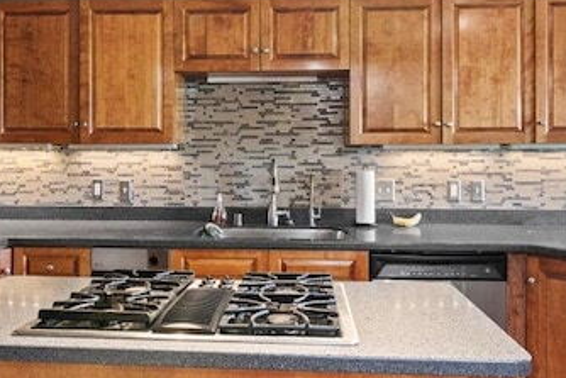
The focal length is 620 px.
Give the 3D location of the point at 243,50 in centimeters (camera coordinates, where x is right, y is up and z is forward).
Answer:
(-21, 72, 316)

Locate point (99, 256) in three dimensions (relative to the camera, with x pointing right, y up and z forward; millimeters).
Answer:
(-878, -320, 2933)

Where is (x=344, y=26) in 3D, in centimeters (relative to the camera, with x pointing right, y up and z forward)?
(31, 83, 313)

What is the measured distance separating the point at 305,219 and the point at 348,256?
64cm

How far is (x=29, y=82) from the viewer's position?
321cm

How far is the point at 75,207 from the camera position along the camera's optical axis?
3531mm

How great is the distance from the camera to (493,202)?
11.3ft

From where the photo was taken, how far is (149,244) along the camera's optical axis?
2903 mm

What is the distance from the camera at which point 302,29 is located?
314 centimetres

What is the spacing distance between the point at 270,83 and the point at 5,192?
1665 millimetres

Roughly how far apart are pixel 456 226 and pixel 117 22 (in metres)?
2.10

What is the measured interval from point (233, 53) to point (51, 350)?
2.15 meters

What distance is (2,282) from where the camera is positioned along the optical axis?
6.33 feet

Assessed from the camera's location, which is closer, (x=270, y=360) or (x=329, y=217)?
(x=270, y=360)

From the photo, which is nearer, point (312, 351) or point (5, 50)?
point (312, 351)

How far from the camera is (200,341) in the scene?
4.36 ft

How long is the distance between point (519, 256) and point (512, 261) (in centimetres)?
4

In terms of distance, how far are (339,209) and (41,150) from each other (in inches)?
69.1

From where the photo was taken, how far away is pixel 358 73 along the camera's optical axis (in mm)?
3146

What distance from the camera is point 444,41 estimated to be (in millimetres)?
3112

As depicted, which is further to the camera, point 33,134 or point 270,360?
point 33,134
